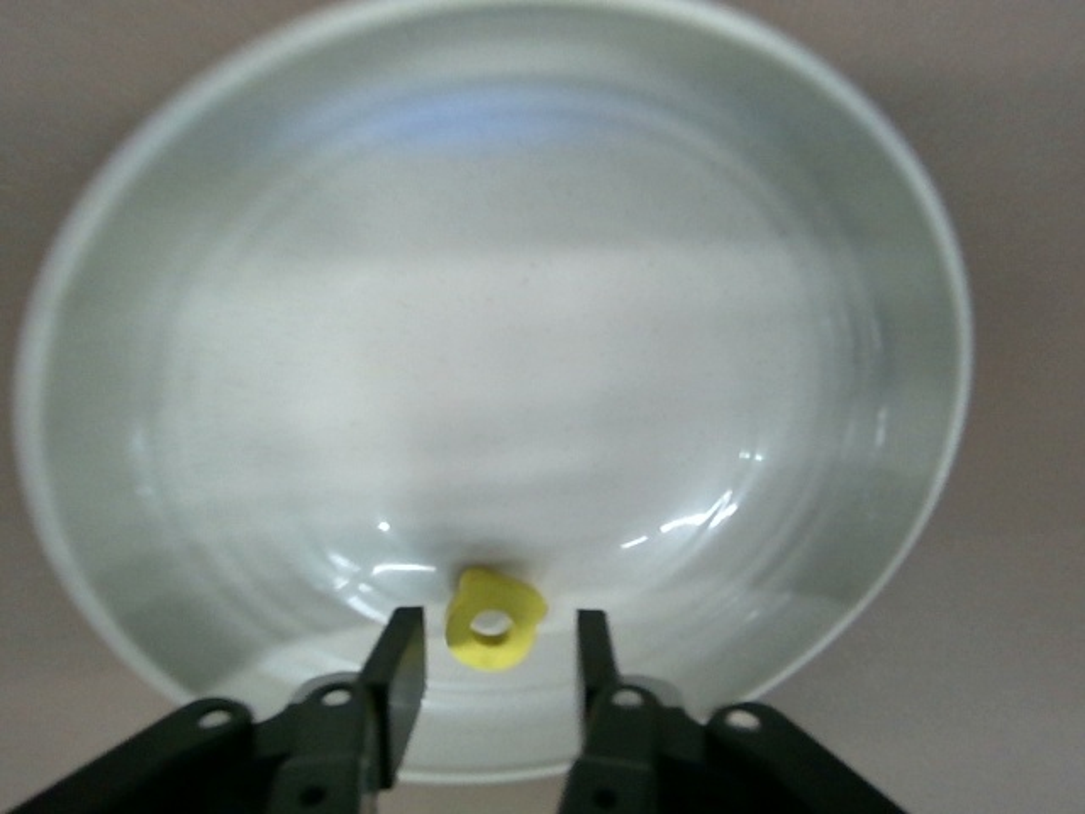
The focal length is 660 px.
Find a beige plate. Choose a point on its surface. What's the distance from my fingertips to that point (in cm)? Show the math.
Where the fingertips would meet: pixel (503, 648), depth: about 16.4 cm
Beige plate: pixel (509, 306), depth: about 14.3 cm
Forward = object depth - fingertip depth = 14.3 - 16.4 = -2.1 cm
Right of the fingertips: about 0.3 cm
Down from the fingertips: about -8.2 cm
Straight-line distance = sqrt(forward^2 + right^2 + down^2) = sqrt((-2.1)^2 + 0.3^2 + (-8.2)^2) = 8.5 cm
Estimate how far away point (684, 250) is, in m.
0.142
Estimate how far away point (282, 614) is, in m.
0.171
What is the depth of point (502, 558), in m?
0.178
